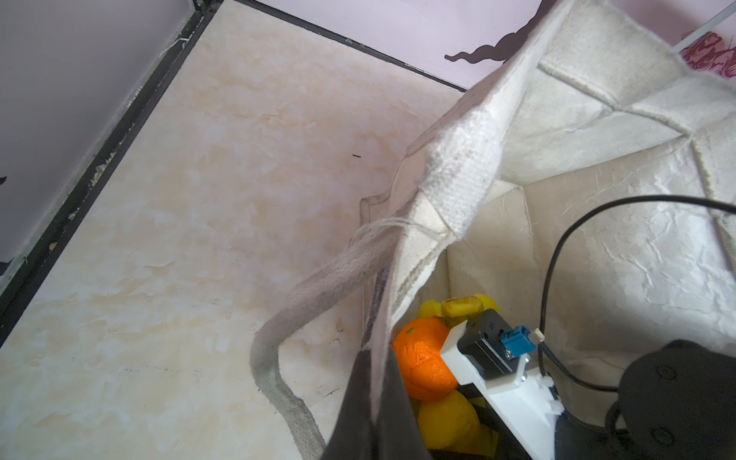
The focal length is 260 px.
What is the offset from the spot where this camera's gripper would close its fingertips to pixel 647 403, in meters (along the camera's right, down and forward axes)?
(0.129, 0.029, 0.024)

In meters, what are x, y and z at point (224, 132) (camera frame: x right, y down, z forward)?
(-0.204, -0.113, 0.355)

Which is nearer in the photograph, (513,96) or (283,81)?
(513,96)

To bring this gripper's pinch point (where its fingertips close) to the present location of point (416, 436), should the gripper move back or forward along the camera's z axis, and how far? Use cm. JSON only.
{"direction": "back", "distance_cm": 3.4}

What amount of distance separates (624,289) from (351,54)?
506mm

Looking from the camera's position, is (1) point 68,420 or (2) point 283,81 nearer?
(1) point 68,420

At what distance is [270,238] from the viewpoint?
320 millimetres

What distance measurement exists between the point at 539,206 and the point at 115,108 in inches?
22.29

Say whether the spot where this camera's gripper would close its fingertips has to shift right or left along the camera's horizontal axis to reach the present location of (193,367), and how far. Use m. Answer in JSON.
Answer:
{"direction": "left", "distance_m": 0.175}

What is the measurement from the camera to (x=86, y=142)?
332 millimetres

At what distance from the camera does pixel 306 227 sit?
339 mm

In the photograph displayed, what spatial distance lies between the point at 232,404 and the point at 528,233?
1.146ft

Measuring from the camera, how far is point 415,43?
0.512m

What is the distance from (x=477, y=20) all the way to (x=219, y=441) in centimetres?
67.4

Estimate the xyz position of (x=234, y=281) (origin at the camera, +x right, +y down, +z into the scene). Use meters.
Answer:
(-0.156, 0.066, 0.290)

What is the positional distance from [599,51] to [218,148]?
0.386 metres

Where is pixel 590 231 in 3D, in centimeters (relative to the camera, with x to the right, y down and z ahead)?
(19.4, 1.0, 22.6)

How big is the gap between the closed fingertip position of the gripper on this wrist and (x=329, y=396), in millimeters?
228

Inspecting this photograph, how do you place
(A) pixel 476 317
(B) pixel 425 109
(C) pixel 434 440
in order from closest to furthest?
(A) pixel 476 317
(C) pixel 434 440
(B) pixel 425 109

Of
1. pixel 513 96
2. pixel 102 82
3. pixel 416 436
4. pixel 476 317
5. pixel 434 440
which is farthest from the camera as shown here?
pixel 102 82

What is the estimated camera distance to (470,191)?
0.285 feet

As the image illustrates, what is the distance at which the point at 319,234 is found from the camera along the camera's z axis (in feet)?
1.116

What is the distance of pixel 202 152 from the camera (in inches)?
13.20

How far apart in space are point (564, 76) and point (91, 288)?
16.56 inches

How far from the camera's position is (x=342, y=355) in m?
0.294

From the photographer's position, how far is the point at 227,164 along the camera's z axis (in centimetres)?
33.9

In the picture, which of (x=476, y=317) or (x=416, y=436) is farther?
(x=476, y=317)
